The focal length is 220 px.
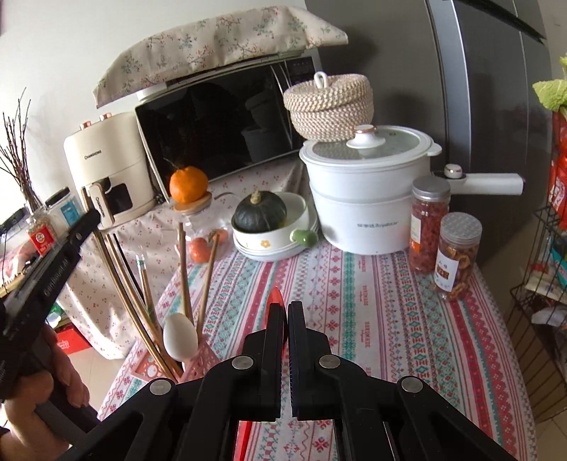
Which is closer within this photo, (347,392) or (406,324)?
(347,392)

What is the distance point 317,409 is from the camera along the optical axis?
0.064m

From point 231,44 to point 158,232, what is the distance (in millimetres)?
524

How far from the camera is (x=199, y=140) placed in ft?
1.845

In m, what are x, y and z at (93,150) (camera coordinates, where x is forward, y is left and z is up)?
(0.503, 0.494, 0.226)

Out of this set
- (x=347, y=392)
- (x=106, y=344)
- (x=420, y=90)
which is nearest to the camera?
(x=347, y=392)

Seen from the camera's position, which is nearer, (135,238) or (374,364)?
(374,364)

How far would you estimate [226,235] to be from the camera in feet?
1.935

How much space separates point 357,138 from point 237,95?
0.318 m

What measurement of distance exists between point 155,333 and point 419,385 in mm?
281

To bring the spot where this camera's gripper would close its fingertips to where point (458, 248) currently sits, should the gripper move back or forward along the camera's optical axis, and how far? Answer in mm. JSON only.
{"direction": "forward", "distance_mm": 141}

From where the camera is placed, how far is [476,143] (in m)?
0.445

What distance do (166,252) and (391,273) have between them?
1.945 feet

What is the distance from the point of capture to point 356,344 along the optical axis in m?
0.313

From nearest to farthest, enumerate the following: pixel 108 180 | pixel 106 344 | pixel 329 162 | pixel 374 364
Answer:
1. pixel 374 364
2. pixel 329 162
3. pixel 108 180
4. pixel 106 344

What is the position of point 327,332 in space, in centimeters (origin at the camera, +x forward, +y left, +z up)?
(34.2, -6.0, -13.1)

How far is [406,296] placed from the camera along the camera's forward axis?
14.00 inches

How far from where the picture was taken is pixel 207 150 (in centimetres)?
58.1

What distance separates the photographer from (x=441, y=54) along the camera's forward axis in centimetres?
37.7

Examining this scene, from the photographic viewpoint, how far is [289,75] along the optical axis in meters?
0.550

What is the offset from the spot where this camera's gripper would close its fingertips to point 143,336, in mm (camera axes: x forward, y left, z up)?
(117, 161, -75)

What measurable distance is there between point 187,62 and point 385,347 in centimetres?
64.5

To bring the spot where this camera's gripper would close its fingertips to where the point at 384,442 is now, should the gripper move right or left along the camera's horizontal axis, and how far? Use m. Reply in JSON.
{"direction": "right", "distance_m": 0.023}

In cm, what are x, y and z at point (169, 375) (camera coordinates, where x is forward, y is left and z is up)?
(25.7, 13.9, -16.5)

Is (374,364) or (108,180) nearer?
(374,364)

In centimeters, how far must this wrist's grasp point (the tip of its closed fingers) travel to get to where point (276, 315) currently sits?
2.3

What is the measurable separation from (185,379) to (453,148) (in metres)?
0.666
